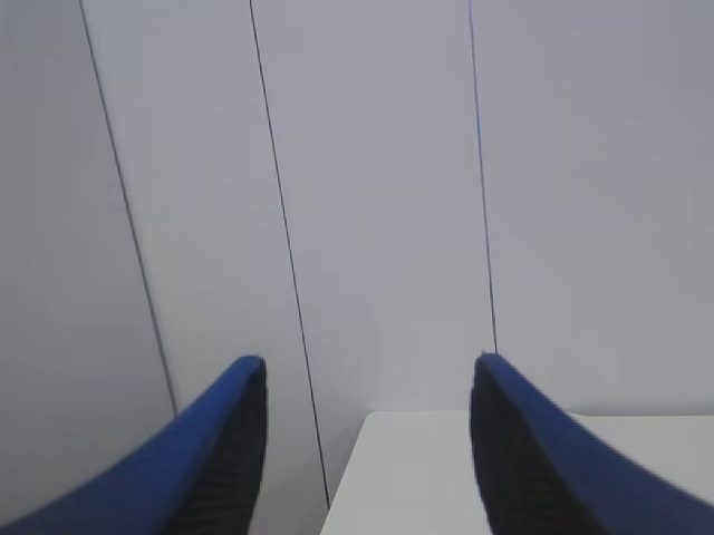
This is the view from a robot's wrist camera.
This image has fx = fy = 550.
From where this photo was taken, how far away is the point at (262, 264)?
1165mm.
Estimate the real-world distance between the point at (411, 16) and the point at (536, 261).
506mm.
Where along the depth axis is the point at (668, 279), counting from the camera?
1011mm.
Taking the point at (522, 103) as the closer one, how much farther is the point at (131, 371)?
193mm.
Estimate, in the real 3D scene, the distance from the point at (522, 103) to the point at (668, 279).
419mm.
Please tell me the depth of the point at (536, 261) as seen from the camera.
1051mm.
